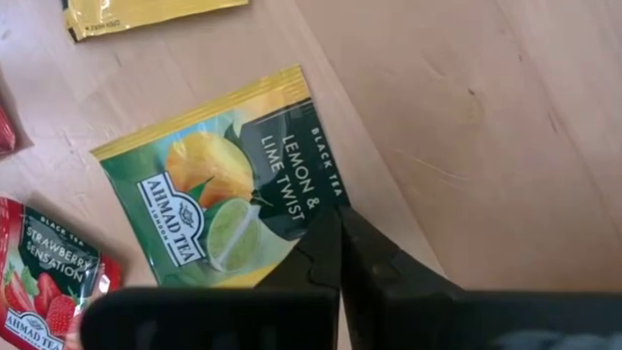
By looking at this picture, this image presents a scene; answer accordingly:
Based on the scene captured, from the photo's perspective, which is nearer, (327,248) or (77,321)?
(327,248)

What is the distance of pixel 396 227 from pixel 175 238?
0.075m

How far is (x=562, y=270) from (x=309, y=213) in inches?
3.06

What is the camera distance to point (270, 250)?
0.110 metres

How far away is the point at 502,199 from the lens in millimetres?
96

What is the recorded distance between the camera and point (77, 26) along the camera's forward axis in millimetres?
116

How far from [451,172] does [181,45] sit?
0.325 feet

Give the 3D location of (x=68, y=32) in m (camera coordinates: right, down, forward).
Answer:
(-0.093, -0.054, 0.121)

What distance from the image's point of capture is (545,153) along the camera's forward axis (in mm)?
92

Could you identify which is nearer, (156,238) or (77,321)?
(156,238)

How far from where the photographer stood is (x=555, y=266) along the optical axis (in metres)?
0.096

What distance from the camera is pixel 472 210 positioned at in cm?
9.9

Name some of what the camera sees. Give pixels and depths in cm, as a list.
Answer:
- red sachet [44, 286]: 14.2 cm
- green sachet [224, 180]: 10.8 cm

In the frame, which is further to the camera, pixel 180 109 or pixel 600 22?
pixel 180 109

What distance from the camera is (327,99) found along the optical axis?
103 mm

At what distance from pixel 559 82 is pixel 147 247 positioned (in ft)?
0.451

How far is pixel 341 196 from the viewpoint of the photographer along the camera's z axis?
10.7 centimetres

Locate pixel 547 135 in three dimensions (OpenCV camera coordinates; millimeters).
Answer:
(66, -11, 91)
